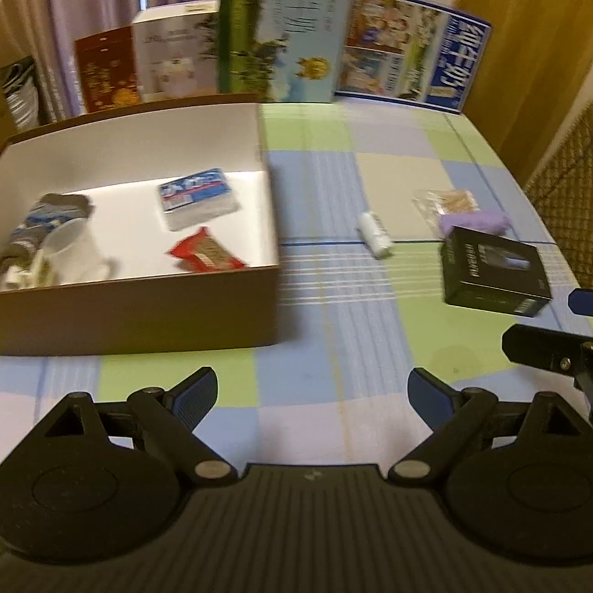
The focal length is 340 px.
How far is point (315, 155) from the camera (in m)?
0.463
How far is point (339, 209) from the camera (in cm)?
40.6
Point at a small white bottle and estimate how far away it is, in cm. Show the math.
Position in the image: (371, 227)
Endpoints: (362, 213), (386, 256)
Apparent size = sqrt((386 - 362)^2 + (256 - 213)^2) = 49 px
Actual size ≈ 5.5 cm
Distance = focal length * actual size / apparent size = 340 * 5.5 / 49 = 38.2 cm
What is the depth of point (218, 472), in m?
0.058
